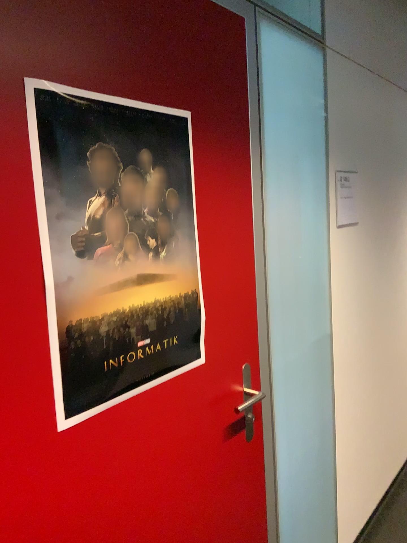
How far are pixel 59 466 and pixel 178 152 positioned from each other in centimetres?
70

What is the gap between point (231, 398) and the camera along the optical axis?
4.19 ft

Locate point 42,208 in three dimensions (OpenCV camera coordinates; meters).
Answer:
(-0.28, -0.10, 0.79)

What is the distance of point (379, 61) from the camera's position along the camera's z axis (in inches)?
83.4

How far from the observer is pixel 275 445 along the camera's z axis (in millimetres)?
1459

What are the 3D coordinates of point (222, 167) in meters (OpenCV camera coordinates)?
(0.05, -0.26, 1.20)

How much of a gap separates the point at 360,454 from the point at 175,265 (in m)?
1.60

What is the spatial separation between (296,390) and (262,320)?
0.36m

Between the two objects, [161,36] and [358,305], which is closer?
[161,36]

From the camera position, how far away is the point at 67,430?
851 millimetres

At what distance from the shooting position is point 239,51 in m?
1.25

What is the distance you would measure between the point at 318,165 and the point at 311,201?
146mm

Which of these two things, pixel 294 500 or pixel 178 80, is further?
pixel 294 500

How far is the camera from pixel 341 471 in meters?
1.92

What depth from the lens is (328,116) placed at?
5.62 feet

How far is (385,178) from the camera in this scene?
217cm

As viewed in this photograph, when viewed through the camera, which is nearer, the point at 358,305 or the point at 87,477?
the point at 87,477

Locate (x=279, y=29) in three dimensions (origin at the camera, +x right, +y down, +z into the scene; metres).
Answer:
(0.24, -0.74, 1.42)

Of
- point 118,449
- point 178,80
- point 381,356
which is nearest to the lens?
point 118,449

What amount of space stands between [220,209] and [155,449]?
0.61m

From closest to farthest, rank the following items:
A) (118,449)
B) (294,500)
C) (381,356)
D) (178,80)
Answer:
(118,449)
(178,80)
(294,500)
(381,356)

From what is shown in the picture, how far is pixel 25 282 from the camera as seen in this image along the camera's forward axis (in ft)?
2.54

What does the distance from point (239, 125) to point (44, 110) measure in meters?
0.62
